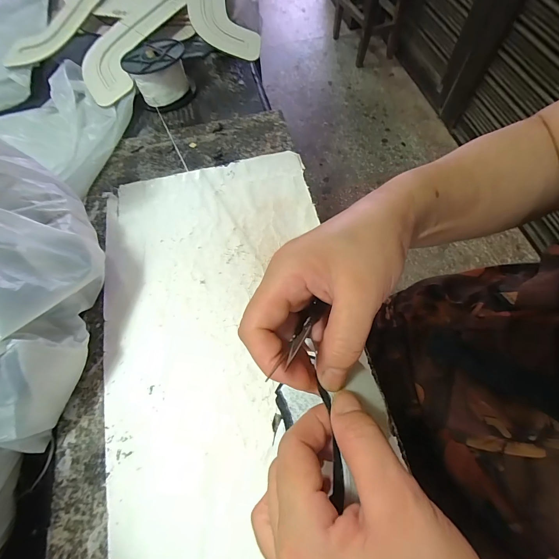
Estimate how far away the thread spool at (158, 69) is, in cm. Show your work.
Endpoints: (149, 41), (167, 109)
True span ~ 10.7 cm
Span in the image = sqrt((167 - 149)**2 + (109 - 41)**2) = 70 px
Focal length ~ 310 px
Distance = focal length * true span / span in the image = 310 * 10.7 / 70 = 47.4 cm
